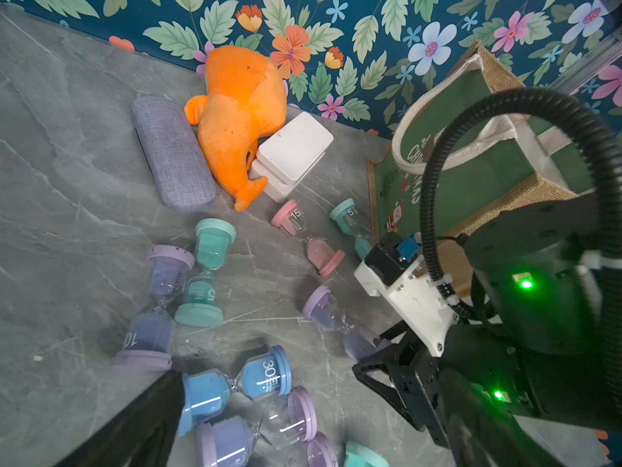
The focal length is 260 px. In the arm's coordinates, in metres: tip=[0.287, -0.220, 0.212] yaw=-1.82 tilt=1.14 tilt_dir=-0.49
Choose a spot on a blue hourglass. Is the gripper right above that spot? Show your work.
Blue hourglass: pixel (237, 384)
Spot straight below the gripper: (221, 409)
Gap right in the image ~ 0.013 m
Gap up in the image ~ 0.019 m
Image right, in the arm's axes = (cos(yaw), sin(yaw)) = (cos(-1.82), sin(-1.82)) = (-0.247, -0.969)
Image up, in the arm's axes = (-sin(yaw), cos(yaw)) = (0.969, -0.247)
Move = gap right * image right + gap up * image up = 0.013 * (-0.247, -0.969) + 0.019 * (0.969, -0.247) = (0.015, -0.017) m
Goal = tip + move = (0.287, -0.220) + (0.015, -0.017) = (0.302, -0.237) m
Distance to move = sqrt(0.015**2 + (-0.017)**2) = 0.023 m
Lined up (within 0.02 m)? 0.023 >= 0.02, so no
